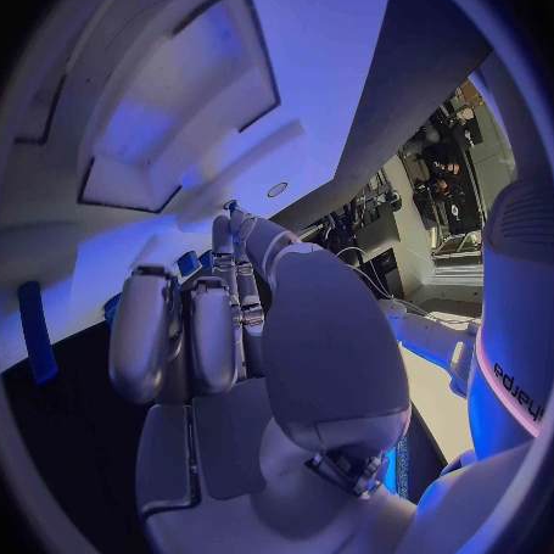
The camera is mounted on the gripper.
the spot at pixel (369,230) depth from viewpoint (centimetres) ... 134.9
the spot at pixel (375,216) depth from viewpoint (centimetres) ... 132.7
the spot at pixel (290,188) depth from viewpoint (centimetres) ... 18.6
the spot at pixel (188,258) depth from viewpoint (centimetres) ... 17.1
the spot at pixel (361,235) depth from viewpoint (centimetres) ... 136.1
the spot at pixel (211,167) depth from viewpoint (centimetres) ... 8.8
